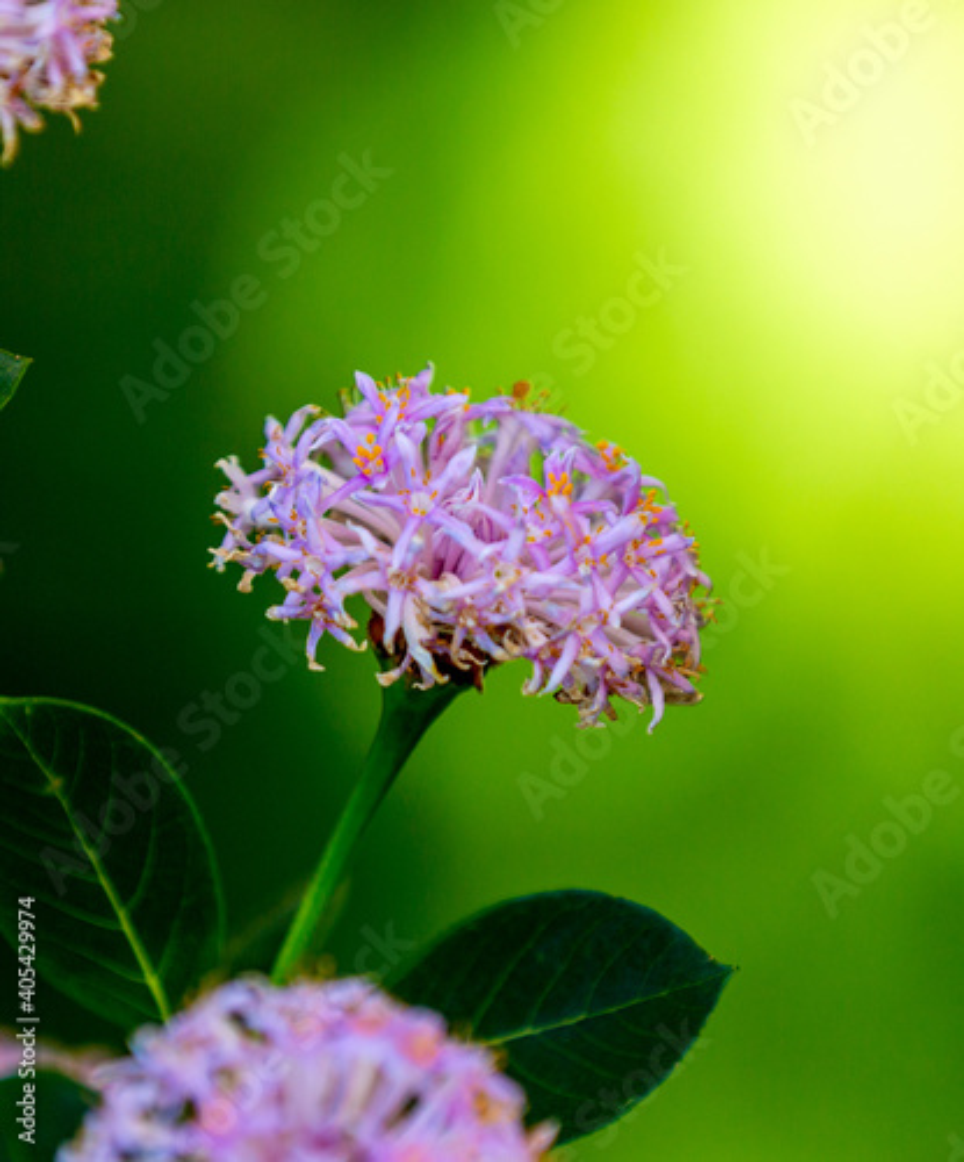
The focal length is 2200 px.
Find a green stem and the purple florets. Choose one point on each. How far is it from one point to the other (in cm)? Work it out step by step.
Green stem: pixel (363, 805), depth: about 19.6 cm
Purple florets: pixel (472, 542), depth: about 19.4 cm
Offset in the image plane: about 2.5 cm
Depth offset = 19.6 - 19.4 = 0.2 cm
Straight-line distance = sqrt(offset in the image plane^2 + depth offset^2) = sqrt(2.5^2 + 0.2^2) = 2.5 cm
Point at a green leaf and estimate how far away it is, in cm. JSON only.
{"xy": [572, 1000], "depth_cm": 18.5}
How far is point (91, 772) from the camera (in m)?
0.184
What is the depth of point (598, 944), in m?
0.186
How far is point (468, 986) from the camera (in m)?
0.186
